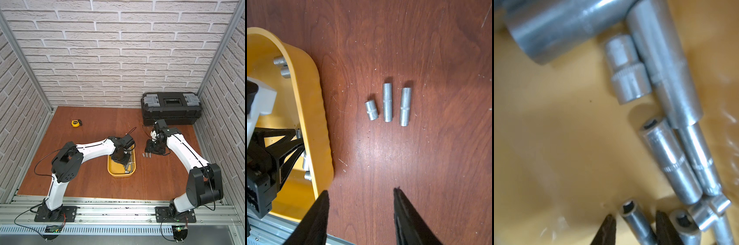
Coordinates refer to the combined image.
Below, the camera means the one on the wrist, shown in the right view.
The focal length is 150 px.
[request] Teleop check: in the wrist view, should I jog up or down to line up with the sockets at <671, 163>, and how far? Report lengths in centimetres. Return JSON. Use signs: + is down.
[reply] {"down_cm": -4.0}
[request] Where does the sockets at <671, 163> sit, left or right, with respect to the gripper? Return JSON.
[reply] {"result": "right"}
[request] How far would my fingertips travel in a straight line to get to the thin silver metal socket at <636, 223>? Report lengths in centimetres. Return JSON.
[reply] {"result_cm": 1.0}
